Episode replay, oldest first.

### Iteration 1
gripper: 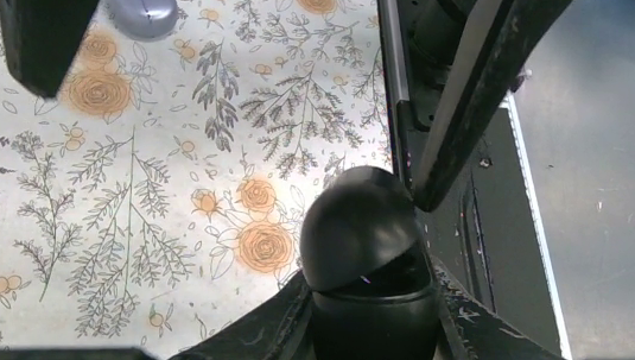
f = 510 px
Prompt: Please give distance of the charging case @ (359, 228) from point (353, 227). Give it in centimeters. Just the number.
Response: 0.1

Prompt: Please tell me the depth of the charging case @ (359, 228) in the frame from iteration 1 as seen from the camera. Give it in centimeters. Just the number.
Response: 9.0

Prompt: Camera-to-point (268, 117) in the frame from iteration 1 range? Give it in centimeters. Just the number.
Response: 43.6


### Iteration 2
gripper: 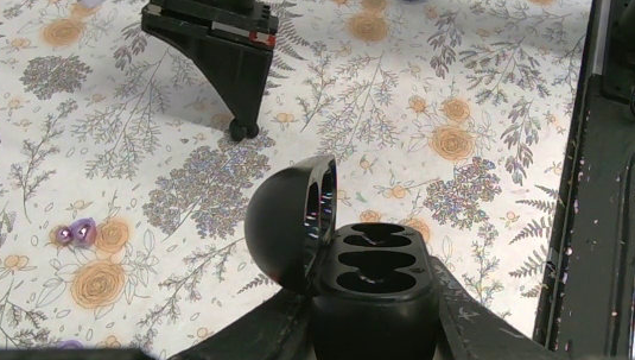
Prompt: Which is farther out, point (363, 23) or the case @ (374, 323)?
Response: point (363, 23)


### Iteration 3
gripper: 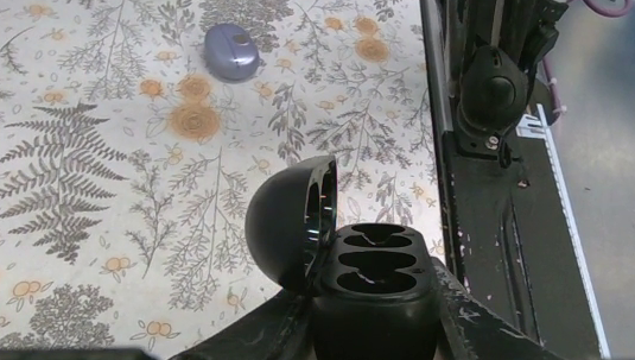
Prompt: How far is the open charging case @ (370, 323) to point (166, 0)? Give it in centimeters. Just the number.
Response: 56.9

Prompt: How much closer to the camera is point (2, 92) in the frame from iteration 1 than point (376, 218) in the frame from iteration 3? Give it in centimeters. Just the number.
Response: 6.8

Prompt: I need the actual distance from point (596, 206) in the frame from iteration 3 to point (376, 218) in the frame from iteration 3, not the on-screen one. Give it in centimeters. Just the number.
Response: 24.1

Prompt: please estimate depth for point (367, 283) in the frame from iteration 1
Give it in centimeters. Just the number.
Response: 8.7

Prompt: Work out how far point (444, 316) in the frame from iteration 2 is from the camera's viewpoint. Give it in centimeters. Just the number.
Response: 9.4

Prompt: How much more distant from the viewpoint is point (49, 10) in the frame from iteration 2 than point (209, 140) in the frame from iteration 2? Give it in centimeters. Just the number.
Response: 9.5

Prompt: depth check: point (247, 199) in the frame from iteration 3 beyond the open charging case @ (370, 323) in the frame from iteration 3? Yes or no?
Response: yes

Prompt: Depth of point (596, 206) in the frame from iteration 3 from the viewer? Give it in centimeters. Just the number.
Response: 50.1

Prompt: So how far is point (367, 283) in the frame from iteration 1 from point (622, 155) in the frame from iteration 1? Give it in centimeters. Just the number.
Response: 53.7

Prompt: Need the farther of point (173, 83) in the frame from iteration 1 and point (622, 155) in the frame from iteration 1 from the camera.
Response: point (622, 155) in the frame from iteration 1

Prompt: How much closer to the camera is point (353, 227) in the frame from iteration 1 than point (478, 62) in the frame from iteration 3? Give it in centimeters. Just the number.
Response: 3.2

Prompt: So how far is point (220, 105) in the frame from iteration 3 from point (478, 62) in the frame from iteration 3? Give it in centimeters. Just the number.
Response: 41.2

